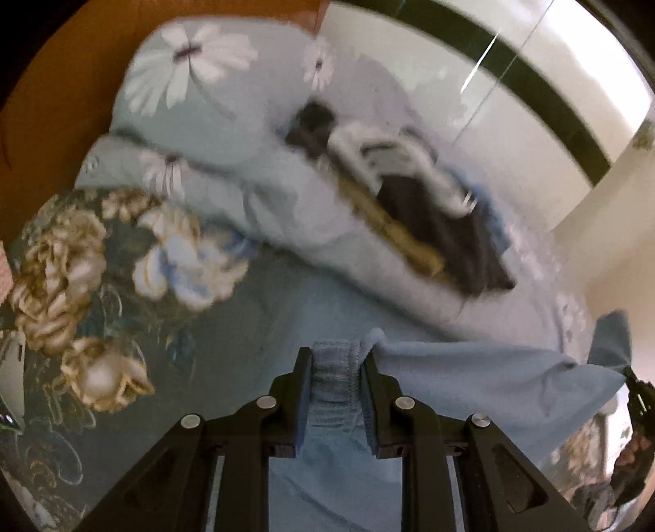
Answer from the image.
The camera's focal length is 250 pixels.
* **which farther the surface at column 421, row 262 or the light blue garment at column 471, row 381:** The surface at column 421, row 262.
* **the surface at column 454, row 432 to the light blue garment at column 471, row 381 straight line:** 15.5 cm.
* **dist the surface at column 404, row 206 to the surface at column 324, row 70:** 44.8 cm.
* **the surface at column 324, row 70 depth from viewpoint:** 44.5 cm.
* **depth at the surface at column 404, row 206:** 32.8 cm.
